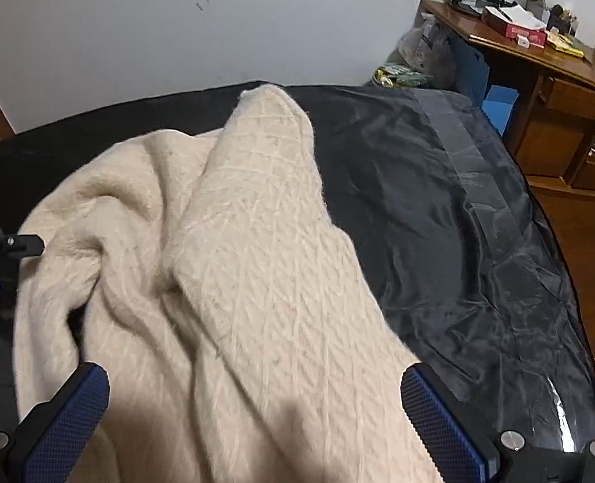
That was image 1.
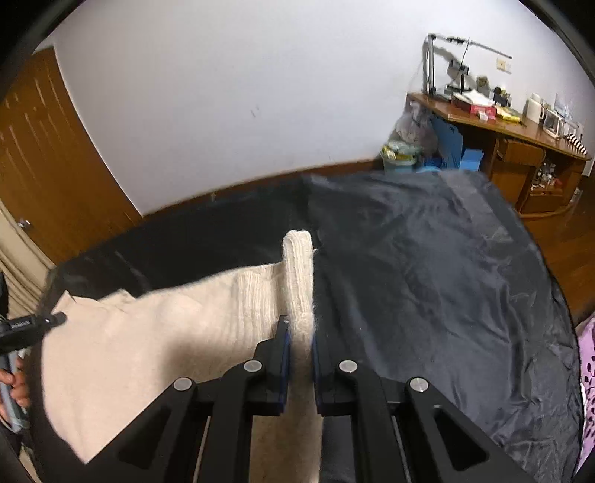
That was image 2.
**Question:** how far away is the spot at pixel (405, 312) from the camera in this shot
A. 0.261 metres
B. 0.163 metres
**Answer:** B.

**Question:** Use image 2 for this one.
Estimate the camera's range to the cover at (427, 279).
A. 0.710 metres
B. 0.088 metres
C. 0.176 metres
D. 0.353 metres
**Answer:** C.

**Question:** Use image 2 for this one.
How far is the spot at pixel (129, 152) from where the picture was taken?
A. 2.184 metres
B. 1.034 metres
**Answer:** B.

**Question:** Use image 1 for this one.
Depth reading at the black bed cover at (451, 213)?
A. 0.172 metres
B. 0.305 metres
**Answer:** B.

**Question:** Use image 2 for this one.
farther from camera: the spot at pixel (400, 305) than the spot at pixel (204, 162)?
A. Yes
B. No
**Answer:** B.

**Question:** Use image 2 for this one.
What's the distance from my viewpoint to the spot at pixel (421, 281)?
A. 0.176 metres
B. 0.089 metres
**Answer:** A.

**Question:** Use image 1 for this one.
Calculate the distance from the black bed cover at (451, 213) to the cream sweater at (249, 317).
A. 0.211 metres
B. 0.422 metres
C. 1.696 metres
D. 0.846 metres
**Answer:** A.

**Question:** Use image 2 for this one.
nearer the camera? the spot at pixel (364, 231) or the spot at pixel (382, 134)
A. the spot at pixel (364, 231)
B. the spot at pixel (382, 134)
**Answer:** A.

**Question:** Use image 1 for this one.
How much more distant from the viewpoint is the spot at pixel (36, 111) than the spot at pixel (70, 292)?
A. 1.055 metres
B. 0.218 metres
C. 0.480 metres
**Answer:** A.

